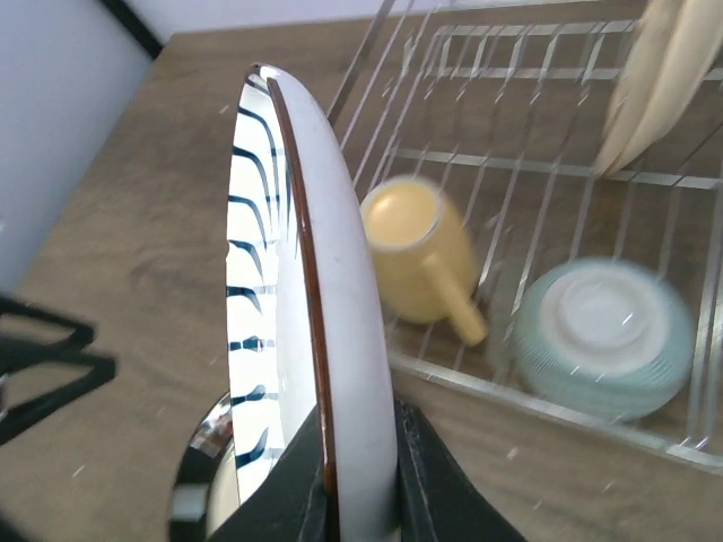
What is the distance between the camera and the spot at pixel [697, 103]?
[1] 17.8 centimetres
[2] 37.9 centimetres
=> 2
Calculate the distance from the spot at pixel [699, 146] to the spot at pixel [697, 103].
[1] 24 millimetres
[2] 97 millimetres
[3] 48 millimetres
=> 3
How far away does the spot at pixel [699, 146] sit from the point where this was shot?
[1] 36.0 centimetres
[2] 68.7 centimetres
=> 1
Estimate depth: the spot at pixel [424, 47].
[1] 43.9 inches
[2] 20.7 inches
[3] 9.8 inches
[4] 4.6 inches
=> 2
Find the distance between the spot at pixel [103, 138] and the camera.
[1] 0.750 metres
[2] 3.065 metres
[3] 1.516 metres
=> 1
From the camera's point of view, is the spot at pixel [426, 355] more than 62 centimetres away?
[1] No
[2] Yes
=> 1
